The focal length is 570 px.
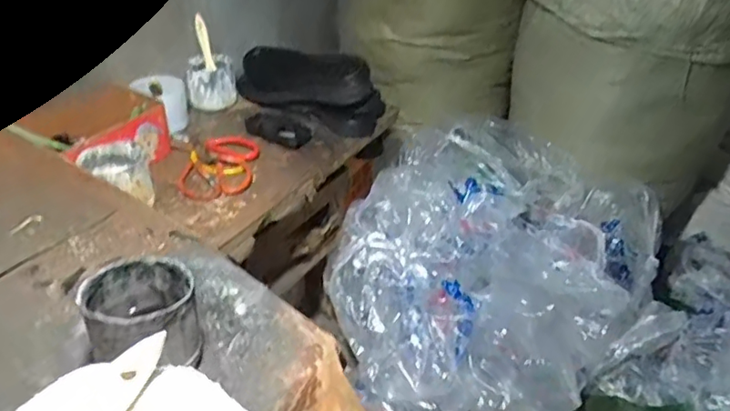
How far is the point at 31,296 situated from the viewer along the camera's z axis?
23.37 inches

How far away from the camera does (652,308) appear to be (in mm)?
1223

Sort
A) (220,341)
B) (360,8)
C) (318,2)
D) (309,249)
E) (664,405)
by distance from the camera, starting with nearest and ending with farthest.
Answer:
(220,341), (309,249), (664,405), (360,8), (318,2)

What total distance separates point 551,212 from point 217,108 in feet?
2.613

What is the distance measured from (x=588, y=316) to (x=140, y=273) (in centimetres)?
87.9

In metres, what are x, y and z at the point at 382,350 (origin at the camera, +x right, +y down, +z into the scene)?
(0.034, 0.279, 1.089)

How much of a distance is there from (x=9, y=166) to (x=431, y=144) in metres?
0.842

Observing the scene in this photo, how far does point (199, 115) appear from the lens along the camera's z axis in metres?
1.095

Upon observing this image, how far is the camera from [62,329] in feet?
1.844

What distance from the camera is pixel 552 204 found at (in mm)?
1347

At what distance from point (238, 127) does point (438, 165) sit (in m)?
0.471

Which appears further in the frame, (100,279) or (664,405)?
(664,405)

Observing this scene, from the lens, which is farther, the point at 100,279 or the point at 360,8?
the point at 360,8

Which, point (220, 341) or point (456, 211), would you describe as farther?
point (456, 211)

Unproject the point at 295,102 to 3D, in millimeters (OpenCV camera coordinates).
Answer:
(-139, -206, 1128)

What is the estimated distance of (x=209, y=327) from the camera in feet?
1.867

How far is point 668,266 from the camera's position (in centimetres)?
143.9

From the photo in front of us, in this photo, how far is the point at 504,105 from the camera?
62.86 inches

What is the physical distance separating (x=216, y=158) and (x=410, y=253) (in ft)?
1.344

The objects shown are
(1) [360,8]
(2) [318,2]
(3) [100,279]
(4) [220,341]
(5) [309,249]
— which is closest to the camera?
(3) [100,279]

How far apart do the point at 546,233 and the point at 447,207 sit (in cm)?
30.0

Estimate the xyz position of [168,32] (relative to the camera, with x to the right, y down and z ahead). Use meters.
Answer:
(-0.383, -0.339, 1.105)

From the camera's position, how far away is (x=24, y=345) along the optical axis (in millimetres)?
542
